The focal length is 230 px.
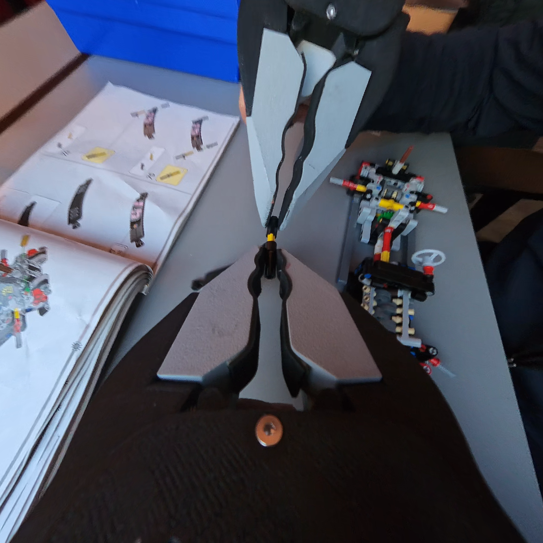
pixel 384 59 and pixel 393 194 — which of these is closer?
pixel 384 59

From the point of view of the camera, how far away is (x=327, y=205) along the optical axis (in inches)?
10.58

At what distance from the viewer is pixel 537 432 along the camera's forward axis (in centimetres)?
20.2

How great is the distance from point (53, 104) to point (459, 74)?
1.689 feet

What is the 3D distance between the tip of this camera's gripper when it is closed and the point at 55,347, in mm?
161

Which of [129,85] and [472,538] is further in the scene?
[129,85]

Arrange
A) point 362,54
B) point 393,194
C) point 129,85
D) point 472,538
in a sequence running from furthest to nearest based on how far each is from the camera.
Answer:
point 129,85, point 393,194, point 362,54, point 472,538

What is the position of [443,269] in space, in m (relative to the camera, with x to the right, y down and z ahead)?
(0.183, -0.002, 0.242)

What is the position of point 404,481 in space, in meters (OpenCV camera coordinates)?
(0.025, 0.040, 0.043)

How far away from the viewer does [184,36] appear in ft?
1.052

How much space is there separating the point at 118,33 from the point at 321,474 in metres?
0.536

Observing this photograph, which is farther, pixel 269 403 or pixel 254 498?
pixel 269 403

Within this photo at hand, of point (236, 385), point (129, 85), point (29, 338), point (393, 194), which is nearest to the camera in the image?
point (236, 385)

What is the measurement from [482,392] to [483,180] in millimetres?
318

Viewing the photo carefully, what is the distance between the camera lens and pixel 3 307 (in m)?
0.161

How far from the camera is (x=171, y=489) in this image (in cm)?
4.2

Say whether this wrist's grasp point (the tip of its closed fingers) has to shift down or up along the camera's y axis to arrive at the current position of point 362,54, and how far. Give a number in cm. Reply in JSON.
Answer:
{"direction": "up", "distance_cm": 10.6}

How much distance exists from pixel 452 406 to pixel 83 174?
42.4 cm

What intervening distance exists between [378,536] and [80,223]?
0.968 feet

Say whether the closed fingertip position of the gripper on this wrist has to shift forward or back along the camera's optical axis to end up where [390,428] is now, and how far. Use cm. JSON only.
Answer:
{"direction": "back", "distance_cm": 10.1}

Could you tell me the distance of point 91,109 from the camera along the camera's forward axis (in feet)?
0.988

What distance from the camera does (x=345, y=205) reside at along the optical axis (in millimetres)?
271

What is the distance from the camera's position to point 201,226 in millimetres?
243

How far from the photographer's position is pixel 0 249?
16.9cm

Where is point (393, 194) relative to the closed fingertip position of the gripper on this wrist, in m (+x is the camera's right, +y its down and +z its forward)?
(0.137, -0.071, 0.103)

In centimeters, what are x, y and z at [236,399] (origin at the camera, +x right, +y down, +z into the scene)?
(-2.6, 9.7, 17.3)

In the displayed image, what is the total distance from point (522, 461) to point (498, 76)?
1.268 ft
